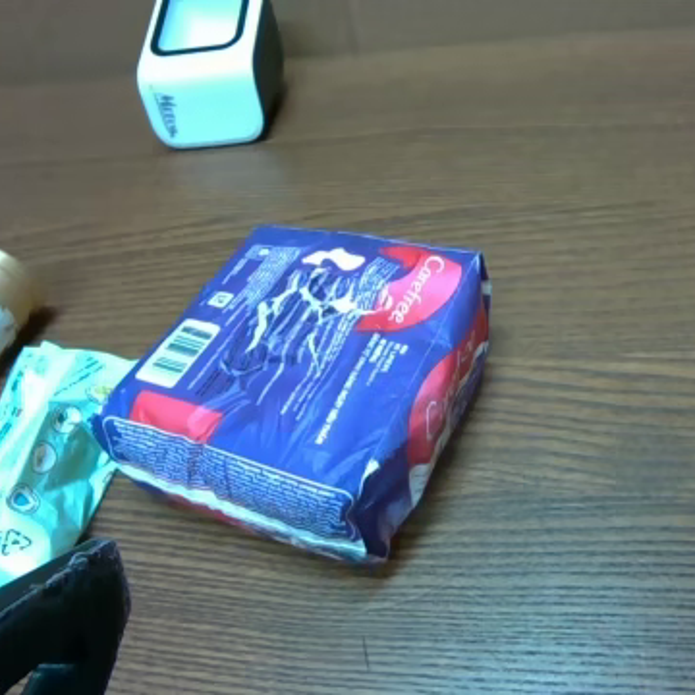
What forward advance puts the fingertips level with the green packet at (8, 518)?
111 mm

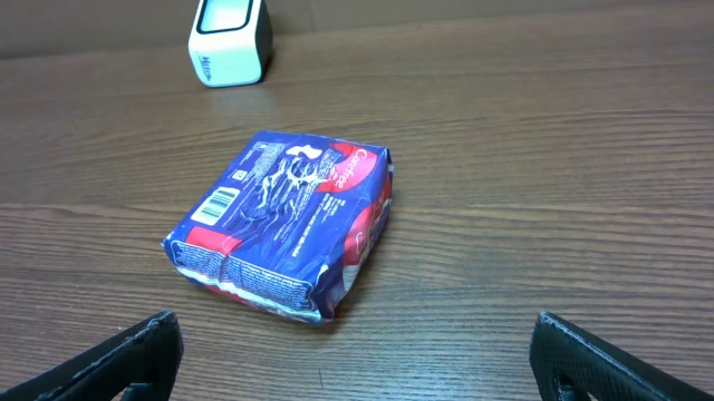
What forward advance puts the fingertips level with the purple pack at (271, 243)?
113 mm

